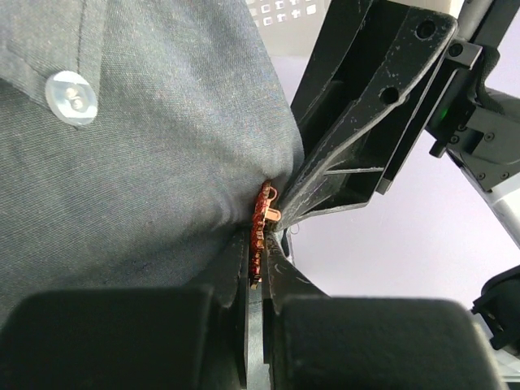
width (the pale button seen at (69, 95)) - 0.01m
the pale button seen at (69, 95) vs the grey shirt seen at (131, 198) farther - the grey shirt
